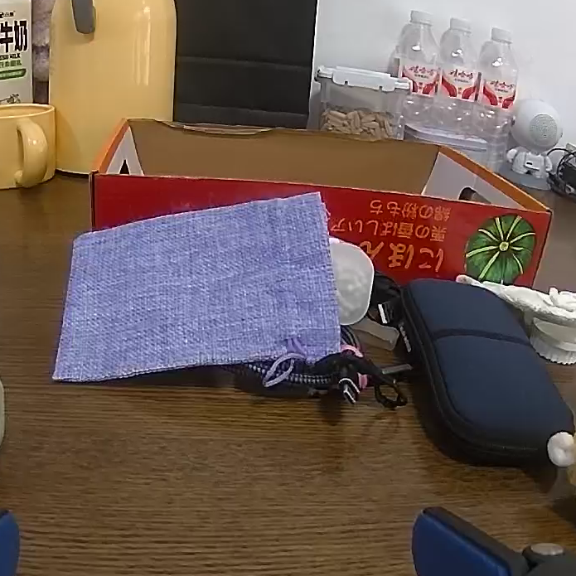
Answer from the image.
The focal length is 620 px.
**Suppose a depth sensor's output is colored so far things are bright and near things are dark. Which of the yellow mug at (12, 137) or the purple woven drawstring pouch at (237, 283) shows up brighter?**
the yellow mug

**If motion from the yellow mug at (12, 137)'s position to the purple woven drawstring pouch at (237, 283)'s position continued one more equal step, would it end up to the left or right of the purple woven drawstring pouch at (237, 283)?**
right

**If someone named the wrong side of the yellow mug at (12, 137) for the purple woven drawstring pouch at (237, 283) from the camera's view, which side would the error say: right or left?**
left

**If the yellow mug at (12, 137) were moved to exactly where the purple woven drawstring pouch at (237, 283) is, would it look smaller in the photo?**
no

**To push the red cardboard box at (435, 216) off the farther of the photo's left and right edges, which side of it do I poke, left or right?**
right

